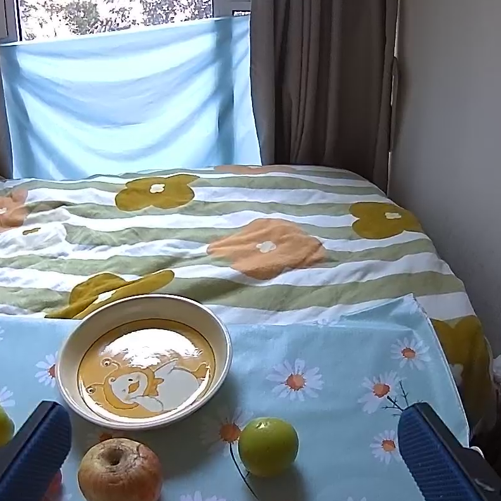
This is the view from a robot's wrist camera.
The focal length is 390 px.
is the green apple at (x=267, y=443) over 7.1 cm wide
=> No.
